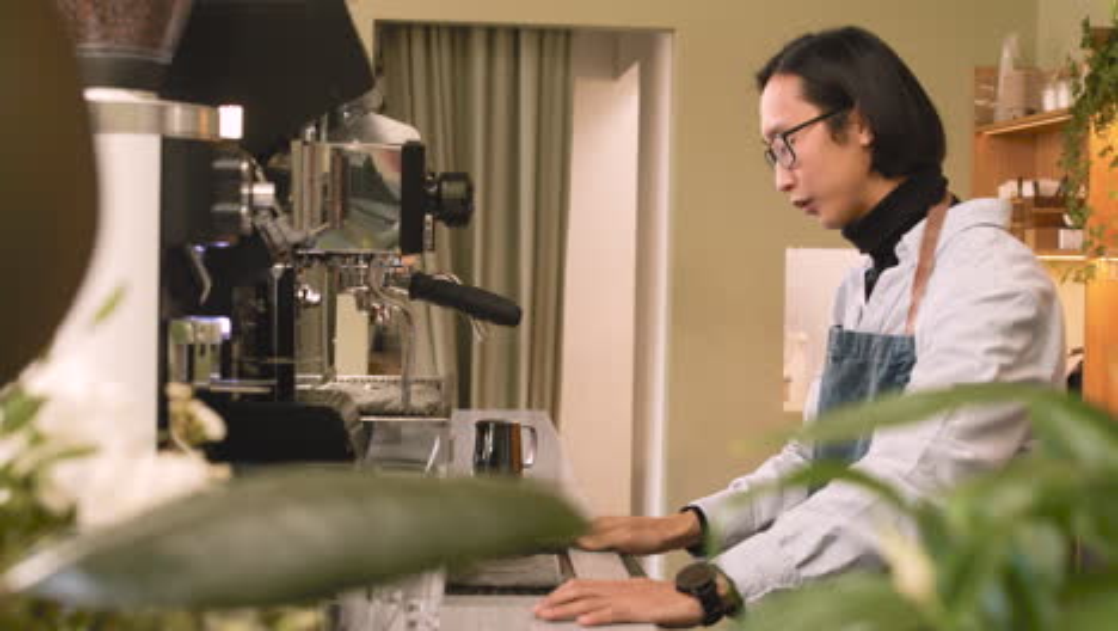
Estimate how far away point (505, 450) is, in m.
2.539
